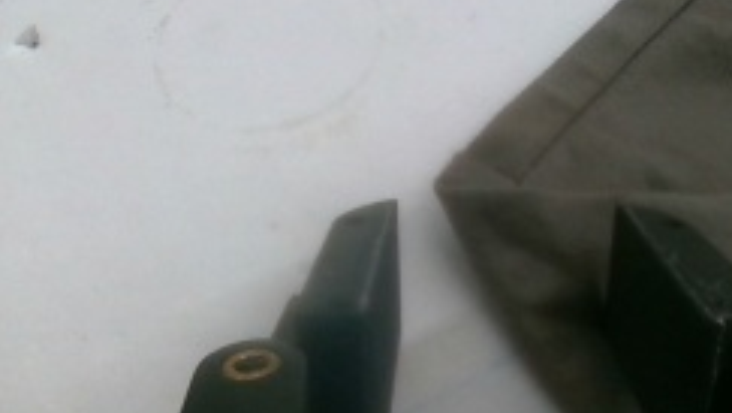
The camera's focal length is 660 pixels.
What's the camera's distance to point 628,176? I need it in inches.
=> About 4.1 in.
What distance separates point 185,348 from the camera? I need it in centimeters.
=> About 11.6 cm.
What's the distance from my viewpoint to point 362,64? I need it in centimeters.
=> About 14.0 cm.
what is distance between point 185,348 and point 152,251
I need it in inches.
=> About 0.8 in.
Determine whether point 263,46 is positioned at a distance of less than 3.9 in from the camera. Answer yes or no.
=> No.
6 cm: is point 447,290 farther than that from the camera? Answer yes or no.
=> Yes.
